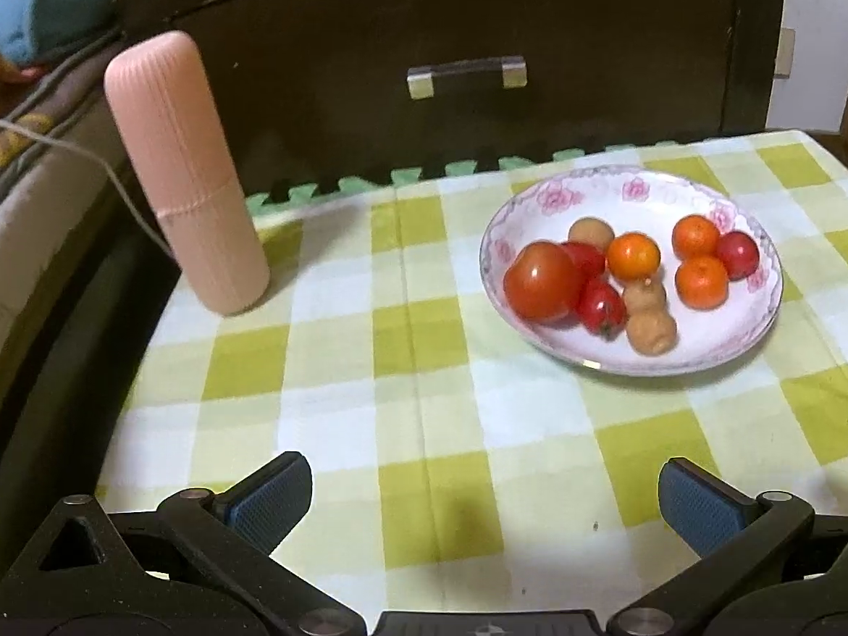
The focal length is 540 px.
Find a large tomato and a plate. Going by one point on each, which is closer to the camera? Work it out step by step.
Large tomato: at (544, 281), depth ≈ 28.2 cm
Plate: at (628, 195), depth ≈ 37.0 cm
Compare the depths: 28.2 < 37.0
Closer to the camera: large tomato
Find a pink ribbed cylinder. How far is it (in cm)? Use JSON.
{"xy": [158, 91], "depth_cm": 22.4}
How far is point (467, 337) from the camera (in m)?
0.32
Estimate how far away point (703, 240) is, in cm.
31.7
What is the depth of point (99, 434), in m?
0.28
